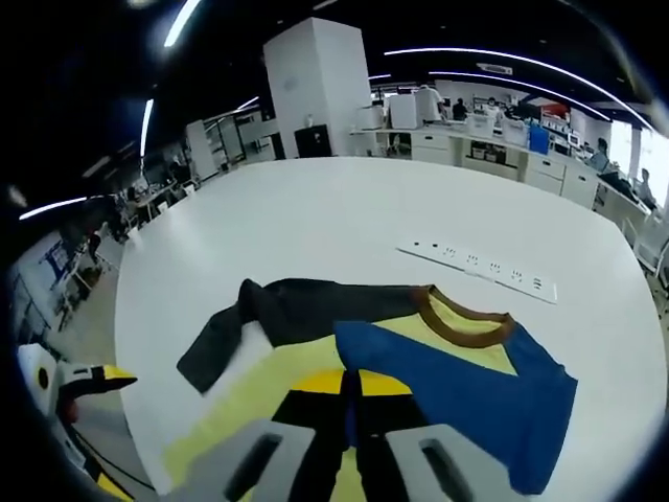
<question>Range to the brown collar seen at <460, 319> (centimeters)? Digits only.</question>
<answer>24.0</answer>
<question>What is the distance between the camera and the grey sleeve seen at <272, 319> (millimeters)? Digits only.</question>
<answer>269</answer>
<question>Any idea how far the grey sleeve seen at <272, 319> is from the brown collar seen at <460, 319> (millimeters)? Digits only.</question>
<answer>238</answer>
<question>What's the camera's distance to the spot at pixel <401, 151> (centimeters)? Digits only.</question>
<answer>343.4</answer>
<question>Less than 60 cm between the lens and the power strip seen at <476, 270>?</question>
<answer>Yep</answer>
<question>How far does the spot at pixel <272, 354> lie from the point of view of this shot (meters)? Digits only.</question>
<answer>0.246</answer>
